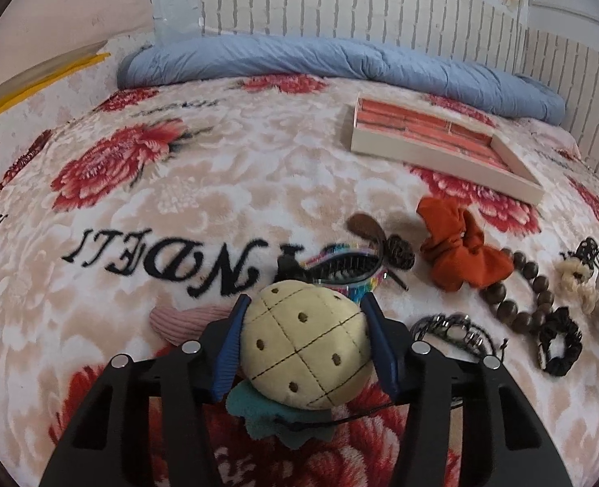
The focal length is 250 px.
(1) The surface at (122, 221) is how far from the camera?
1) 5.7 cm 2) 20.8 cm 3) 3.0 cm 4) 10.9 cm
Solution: 2)
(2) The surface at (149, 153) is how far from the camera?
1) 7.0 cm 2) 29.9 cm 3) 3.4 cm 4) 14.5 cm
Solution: 2)
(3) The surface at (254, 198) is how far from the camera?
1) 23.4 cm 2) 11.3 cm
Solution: 1)
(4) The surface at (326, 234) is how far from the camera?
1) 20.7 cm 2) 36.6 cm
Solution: 1)
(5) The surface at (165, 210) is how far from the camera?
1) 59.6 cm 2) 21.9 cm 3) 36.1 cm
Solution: 2)
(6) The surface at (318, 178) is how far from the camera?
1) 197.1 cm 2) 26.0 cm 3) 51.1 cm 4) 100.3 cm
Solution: 2)
